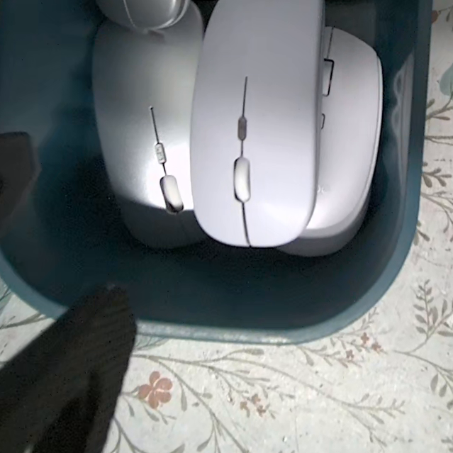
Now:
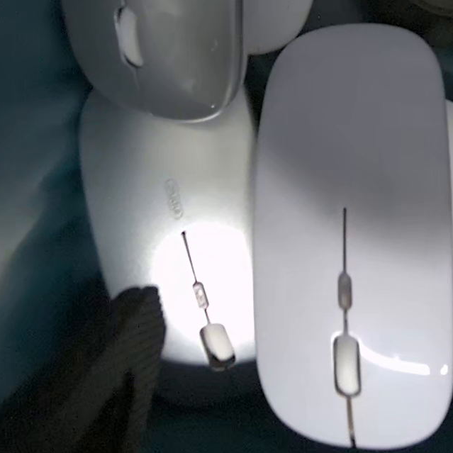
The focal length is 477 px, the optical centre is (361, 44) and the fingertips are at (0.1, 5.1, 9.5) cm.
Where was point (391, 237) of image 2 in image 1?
[274, 96]
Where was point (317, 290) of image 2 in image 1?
[227, 131]
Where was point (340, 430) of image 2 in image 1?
[239, 229]
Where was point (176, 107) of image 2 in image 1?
[147, 16]
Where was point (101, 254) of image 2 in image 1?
[99, 131]
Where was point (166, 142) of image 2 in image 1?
[148, 56]
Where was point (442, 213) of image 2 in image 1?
[309, 83]
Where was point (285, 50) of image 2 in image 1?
out of view
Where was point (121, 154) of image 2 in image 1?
[118, 63]
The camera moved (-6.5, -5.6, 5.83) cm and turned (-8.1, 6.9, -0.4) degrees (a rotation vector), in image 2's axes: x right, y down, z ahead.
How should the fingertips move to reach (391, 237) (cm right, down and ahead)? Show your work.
Same point in image 1: (274, 96)
Lens distortion: small
With the camera's turn undone = (274, 96) rotated by (8.1, -6.9, 0.4) degrees = (213, 28)
Shift in y = 28 - 237 = -209 px
Pixels from centre = 28 - 44 = -16 px
Depth = (focal length * move down - pixels from centre * move ahead) / shift = (477 * (-5.6) - (-16) * 5.83) / (-209) = (-2671.2 - (-93.28)) / (-209) = -2577.92 / (-209) = 12.3 cm
Right of the camera ~ 0.8 cm
Down from the camera ~ 4.6 cm
Offset = (right, down, depth) - fingertips = (0.8, 4.6, 12.3) - (0.1, 5.1, 9.5) = (0.7, -0.5, 2.8) cm
Between the fingers? no
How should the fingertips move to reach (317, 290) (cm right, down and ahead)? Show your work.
Same point in image 1: (227, 131)
Lens distortion: small
With the camera's turn undone = (227, 131) rotated by (8.1, -6.9, 0.4) degrees = (165, 64)
Shift in y = 64 - 290 = -226 px
Pixels from centre = 64 - 44 = 20 px
Depth = (focal length * move down - pixels from centre * move ahead) / shift = (477 * (-5.6) - 20 * 5.83) / (-226) = (-2671.2 - 116.6) / (-226) = -2787.8 / (-226) = 12.3 cm
Right of the camera ~ -1.1 cm
Down from the camera ~ 5.9 cm
Offset = (right, down, depth) - fingertips = (-1.1, 5.9, 12.3) - (0.1, 5.1, 9.5) = (-1.2, 0.8, 2.8) cm
Between the fingers? no
